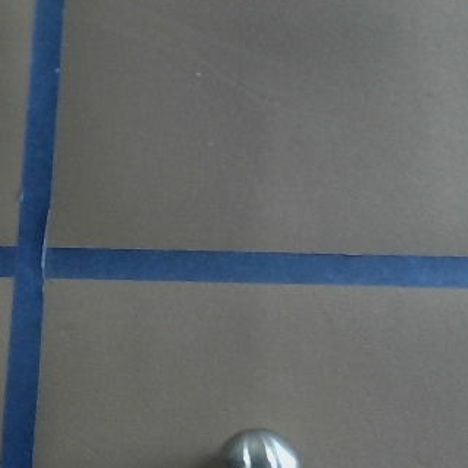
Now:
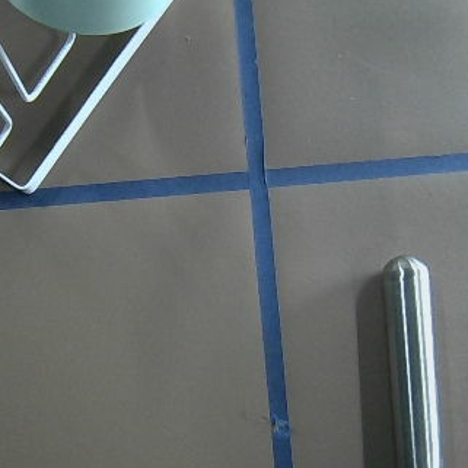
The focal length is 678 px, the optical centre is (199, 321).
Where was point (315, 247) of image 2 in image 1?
[113, 391]
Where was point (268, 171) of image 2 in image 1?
[51, 250]
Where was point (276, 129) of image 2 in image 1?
[74, 181]
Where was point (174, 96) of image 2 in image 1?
out of view
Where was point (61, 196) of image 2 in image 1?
out of view
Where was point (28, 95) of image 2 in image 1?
out of view
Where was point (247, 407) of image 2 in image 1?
out of view
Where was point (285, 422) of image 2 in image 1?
out of view
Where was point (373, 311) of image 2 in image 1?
out of view
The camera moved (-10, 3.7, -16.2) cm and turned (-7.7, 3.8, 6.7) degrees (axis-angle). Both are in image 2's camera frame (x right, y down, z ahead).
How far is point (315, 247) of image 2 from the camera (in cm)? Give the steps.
Same point in image 1: (113, 391)
Lens distortion: small
Corrected for the turn = (113, 391) rotated by (7.7, -3.8, -6.7) degrees = (71, 312)
Parallax in x = 71 - 315 = -244 px
Pixels from centre = 71 - 199 = -128 px
Depth = (focal length * move right - pixels from centre * move ahead) / parallax = (678 * (-10) - (-128) * (-16.2)) / (-244) = (-6780 - 2073.6) / (-244) = -8853.6 / (-244) = 36.3 cm
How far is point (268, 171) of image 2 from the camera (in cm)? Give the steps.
Same point in image 1: (51, 250)
Lens distortion: small
Corrected for the turn = (51, 250) rotated by (7.7, -3.8, -6.7) degrees = (-14, 175)
Parallax in x = -14 - 268 = -282 px
Pixels from centre = -14 - 199 = -213 px
Depth = (focal length * move right - pixels from centre * move ahead) / parallax = (678 * (-10) - (-213) * (-16.2)) / (-282) = (-6780 - 3450.6) / (-282) = -10230.6 / (-282) = 36.3 cm
